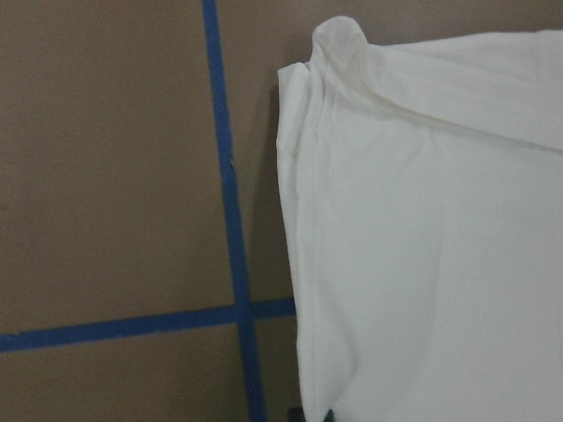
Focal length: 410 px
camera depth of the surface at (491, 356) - 0.243 meters
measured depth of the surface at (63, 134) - 0.255 meters
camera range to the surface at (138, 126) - 0.259 meters
